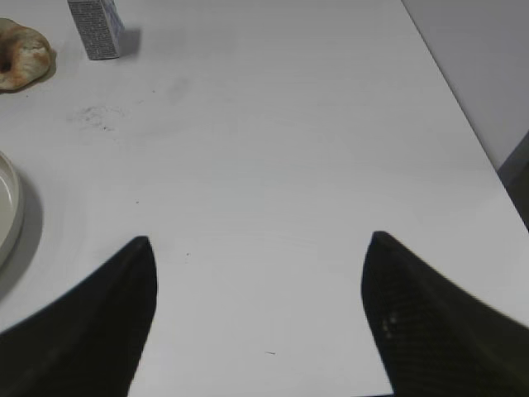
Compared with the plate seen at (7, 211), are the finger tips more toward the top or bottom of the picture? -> bottom
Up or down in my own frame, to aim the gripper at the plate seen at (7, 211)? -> down
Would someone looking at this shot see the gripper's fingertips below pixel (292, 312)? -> no
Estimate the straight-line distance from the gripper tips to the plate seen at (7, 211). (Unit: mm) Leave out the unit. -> 335
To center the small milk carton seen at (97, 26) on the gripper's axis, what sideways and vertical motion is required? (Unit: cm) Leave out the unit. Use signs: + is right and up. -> [-18.1, 4.3]
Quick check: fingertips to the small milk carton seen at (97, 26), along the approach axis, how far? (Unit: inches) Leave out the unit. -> 16.0
